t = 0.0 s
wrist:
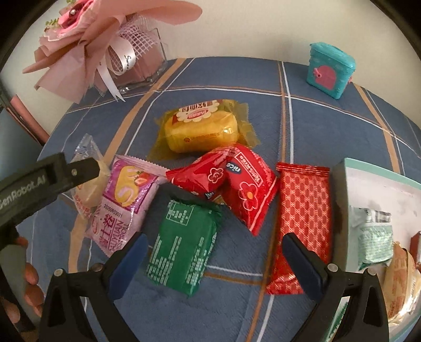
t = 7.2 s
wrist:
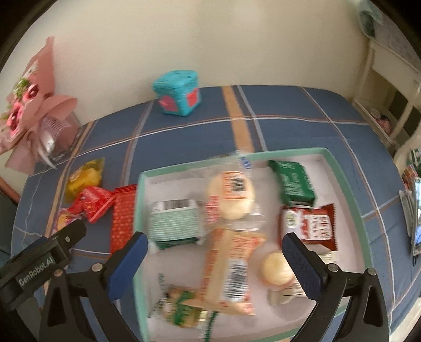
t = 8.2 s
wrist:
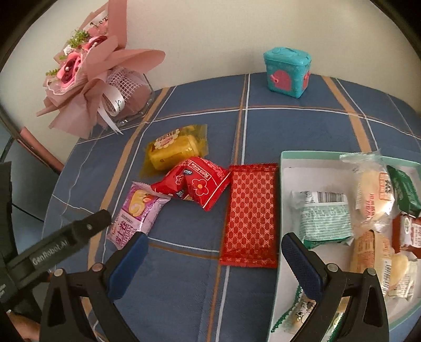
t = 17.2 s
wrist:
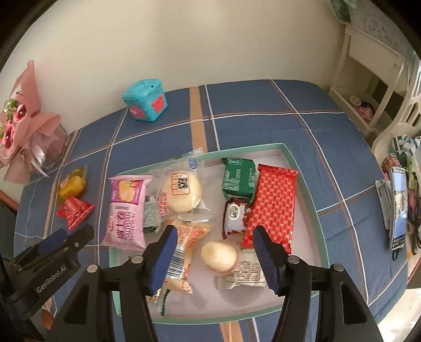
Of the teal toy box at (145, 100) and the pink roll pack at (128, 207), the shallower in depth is the pink roll pack.
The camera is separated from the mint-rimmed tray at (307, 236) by 7.8 in.
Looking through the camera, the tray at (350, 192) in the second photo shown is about 6.7 in away.
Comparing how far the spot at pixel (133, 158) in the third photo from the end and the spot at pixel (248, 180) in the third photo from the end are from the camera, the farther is the spot at pixel (133, 158) in the third photo from the end.
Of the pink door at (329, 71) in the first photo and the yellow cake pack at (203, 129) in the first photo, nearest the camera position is the yellow cake pack.
